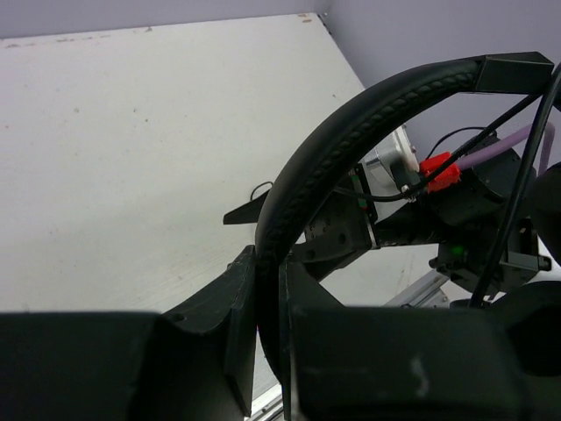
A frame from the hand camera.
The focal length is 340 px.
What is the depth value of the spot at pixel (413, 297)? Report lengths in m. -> around 0.669 meters
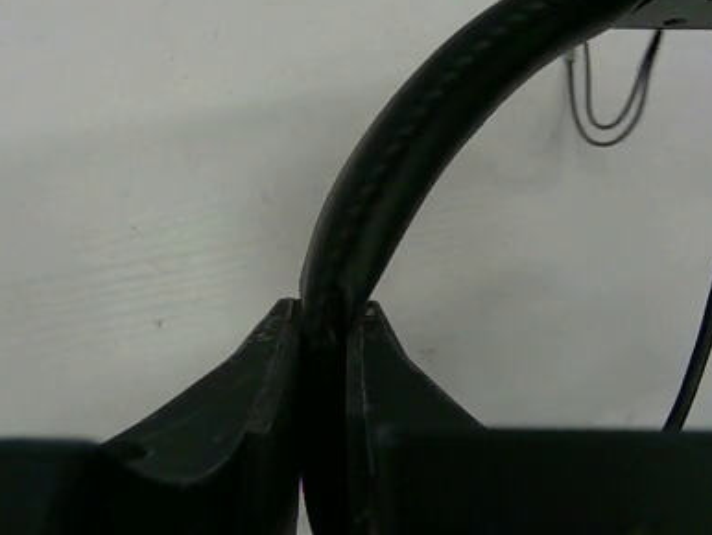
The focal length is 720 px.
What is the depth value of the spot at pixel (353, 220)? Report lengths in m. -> around 0.123 meters
